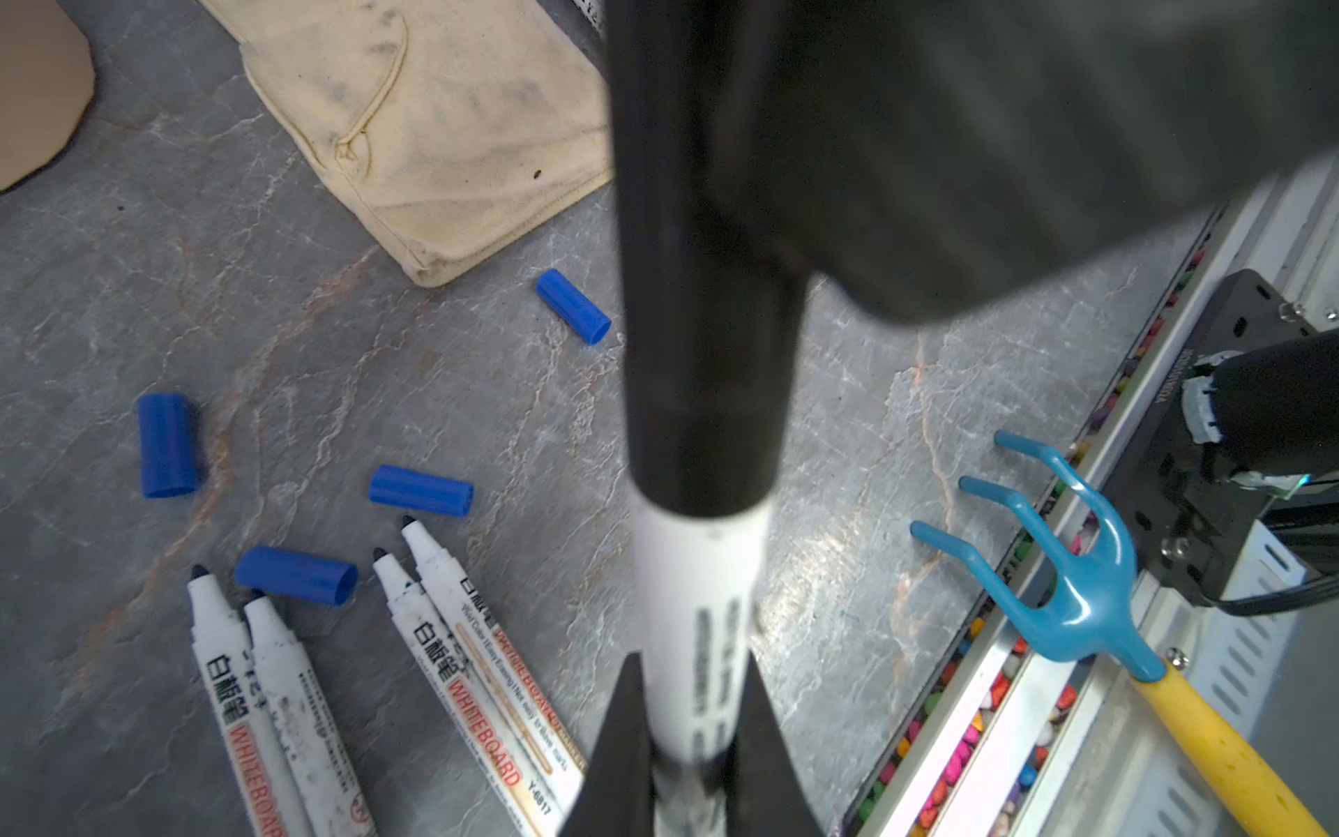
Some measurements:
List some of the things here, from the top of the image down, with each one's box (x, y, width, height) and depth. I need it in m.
beige cloth bag: [202, 0, 410, 286]; 0.219 m
blue marker cap: [537, 269, 74, 76]; 0.205 m
blue marker cap: [137, 393, 62, 106]; 0.167 m
blue marker cap: [369, 465, 105, 52]; 0.177 m
blue marker cap: [234, 547, 124, 59]; 0.166 m

